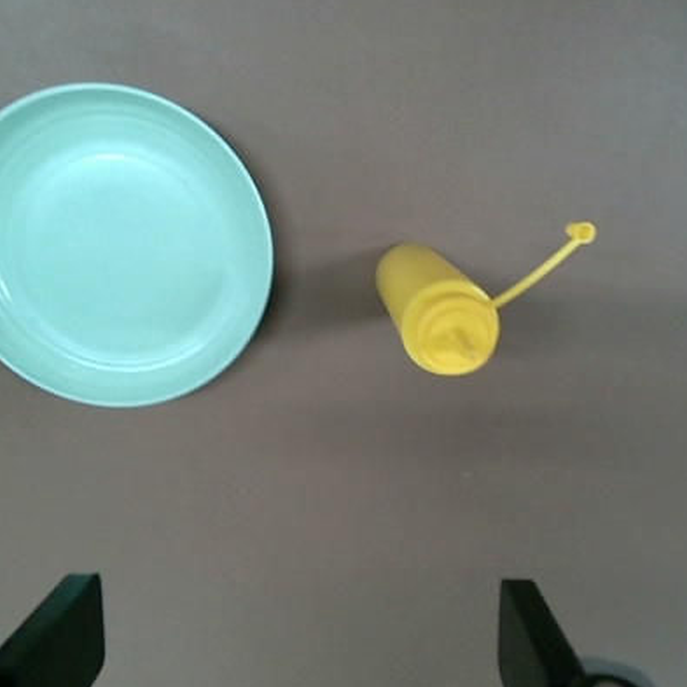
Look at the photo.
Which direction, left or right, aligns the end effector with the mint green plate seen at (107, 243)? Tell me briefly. Left, I think.
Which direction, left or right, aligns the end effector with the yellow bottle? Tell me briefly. Right, I think.
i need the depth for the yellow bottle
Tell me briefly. About 31.5 cm from the camera.
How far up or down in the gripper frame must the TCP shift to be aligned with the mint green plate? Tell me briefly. Just 9.4 cm up.
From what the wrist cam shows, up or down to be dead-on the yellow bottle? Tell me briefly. Up, as the camera sees it.
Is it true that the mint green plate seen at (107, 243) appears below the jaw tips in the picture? No.
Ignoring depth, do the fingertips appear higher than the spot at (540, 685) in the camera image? Yes.
